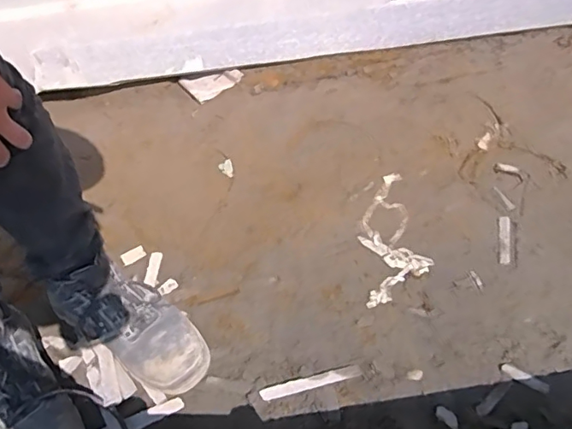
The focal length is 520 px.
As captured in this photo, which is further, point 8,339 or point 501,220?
point 501,220

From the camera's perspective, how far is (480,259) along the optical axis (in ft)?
2.95

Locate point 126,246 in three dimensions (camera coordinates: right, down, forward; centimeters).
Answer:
(-29.2, 5.8, 92.8)

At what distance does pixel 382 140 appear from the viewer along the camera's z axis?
3.397ft

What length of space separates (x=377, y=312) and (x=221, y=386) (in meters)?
0.28

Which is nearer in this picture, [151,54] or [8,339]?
[8,339]

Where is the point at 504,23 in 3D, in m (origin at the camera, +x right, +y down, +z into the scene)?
(0.485, -0.426, 1.204)

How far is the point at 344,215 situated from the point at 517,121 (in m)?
0.44

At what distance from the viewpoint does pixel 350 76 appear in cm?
113.5

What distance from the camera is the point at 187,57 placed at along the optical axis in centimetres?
110.9

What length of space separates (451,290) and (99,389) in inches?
22.41

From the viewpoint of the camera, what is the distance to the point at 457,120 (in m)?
1.10

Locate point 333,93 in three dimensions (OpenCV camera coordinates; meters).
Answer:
(0.097, -0.249, 1.088)

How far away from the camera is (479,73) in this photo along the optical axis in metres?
1.13

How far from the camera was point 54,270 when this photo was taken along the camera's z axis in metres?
0.69

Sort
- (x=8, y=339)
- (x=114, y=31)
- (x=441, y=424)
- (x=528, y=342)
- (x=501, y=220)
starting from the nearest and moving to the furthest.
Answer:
(x=8, y=339) → (x=441, y=424) → (x=528, y=342) → (x=501, y=220) → (x=114, y=31)

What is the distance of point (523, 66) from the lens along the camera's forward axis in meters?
1.20

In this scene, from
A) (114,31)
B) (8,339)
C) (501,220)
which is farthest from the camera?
(114,31)

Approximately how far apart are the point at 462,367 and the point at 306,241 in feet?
1.05

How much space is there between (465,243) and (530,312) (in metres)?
0.15

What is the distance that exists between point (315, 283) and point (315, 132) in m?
0.33

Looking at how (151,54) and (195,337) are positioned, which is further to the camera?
(151,54)

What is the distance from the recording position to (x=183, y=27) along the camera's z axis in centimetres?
110.1
